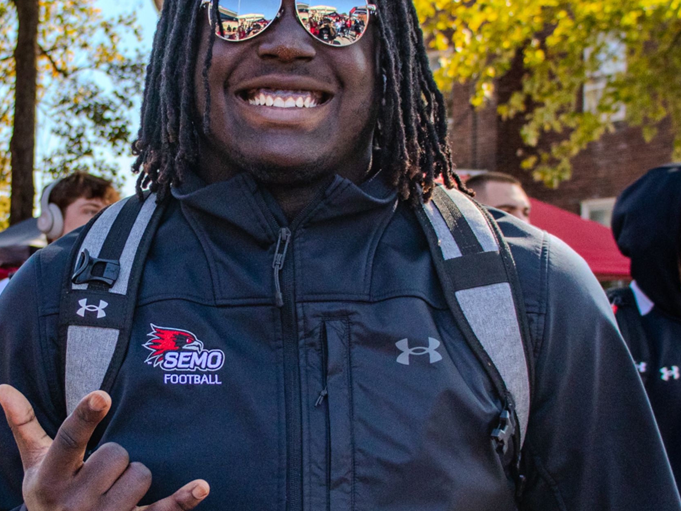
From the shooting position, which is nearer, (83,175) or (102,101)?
(83,175)

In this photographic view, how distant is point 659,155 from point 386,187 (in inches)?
821

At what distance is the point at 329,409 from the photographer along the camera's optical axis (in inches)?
59.9

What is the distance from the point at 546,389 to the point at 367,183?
421 millimetres

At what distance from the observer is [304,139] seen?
172cm

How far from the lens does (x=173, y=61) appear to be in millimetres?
1913

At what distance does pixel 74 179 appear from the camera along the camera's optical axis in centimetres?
540

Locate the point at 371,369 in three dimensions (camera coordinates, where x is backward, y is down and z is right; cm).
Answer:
(-155, 16, 4)

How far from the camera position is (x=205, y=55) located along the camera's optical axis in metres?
1.83

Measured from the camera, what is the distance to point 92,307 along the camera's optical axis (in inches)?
62.2

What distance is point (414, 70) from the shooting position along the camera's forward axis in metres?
1.97

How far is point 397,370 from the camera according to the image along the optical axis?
5.09 ft

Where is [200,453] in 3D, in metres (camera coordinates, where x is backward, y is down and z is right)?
(-1.49, 0.26, -0.19)

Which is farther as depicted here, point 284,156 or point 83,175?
point 83,175

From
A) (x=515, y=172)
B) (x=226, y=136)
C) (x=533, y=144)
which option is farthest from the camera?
(x=515, y=172)

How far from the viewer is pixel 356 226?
5.60ft

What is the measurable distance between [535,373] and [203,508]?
0.52m

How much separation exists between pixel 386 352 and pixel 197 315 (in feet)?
0.88

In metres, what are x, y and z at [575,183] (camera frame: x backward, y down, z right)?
(-23.09, -1.43, 4.67)

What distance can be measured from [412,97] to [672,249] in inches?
82.3

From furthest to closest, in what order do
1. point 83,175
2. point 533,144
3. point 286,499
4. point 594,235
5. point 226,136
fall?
point 533,144, point 594,235, point 83,175, point 226,136, point 286,499

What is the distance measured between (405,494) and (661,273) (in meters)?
2.50

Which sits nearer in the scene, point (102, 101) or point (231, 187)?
point (231, 187)
